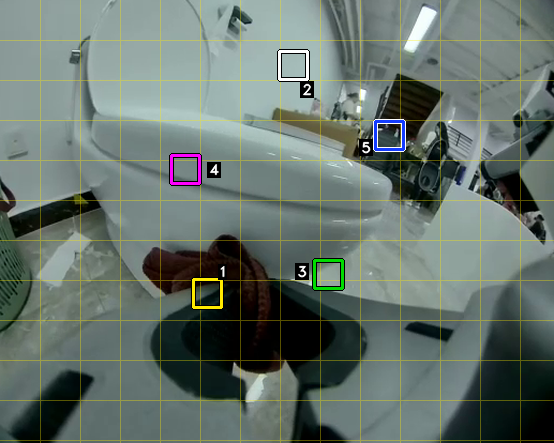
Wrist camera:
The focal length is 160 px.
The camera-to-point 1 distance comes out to 0.086 metres.
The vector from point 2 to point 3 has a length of 1.954 metres.
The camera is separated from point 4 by 0.090 metres.
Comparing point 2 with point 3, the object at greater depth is point 2.
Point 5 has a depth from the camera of 3.304 metres.
